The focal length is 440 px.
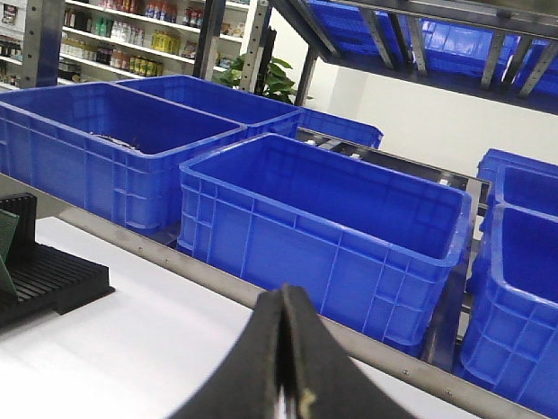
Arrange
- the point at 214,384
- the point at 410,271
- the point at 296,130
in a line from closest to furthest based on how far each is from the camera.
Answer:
the point at 214,384, the point at 410,271, the point at 296,130

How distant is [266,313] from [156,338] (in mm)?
516

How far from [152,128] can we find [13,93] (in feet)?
0.965

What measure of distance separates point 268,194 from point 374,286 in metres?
0.419

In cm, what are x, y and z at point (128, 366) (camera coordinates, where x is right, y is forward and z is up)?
(-17.2, 51.2, -18.0)

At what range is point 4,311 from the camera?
0.500 meters

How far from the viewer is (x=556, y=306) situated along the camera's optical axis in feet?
1.676

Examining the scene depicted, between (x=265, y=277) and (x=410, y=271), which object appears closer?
(x=410, y=271)

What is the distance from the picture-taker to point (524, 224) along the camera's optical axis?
78.8 cm

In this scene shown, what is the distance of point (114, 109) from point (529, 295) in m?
0.985

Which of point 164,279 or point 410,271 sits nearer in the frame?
point 410,271

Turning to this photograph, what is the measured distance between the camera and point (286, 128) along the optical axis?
45.09 inches

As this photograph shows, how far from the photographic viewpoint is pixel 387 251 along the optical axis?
578 mm

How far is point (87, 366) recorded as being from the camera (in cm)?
49.7

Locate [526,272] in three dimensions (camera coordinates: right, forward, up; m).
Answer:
(0.443, 0.807, -0.113)

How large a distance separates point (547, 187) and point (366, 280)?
0.686 m

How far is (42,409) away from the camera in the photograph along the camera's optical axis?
1.407ft

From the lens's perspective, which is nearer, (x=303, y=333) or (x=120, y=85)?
(x=303, y=333)

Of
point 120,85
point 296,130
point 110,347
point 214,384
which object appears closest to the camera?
point 214,384

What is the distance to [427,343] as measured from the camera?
2.096 ft

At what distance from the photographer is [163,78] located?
1320 millimetres

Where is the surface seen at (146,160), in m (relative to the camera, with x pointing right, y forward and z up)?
(-0.213, 0.706, 0.078)

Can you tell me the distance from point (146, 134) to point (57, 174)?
1.017 ft
